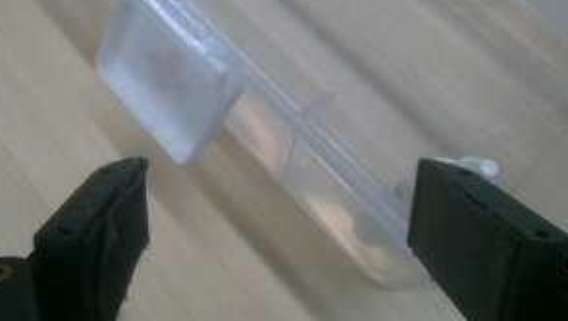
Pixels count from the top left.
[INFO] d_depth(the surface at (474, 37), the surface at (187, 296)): 7 centimetres
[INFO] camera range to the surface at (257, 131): 25 centimetres
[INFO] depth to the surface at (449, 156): 26 centimetres
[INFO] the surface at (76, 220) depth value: 7 centimetres
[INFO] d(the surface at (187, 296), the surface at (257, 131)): 10 centimetres
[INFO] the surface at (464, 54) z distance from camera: 28 centimetres
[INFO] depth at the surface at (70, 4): 26 centimetres
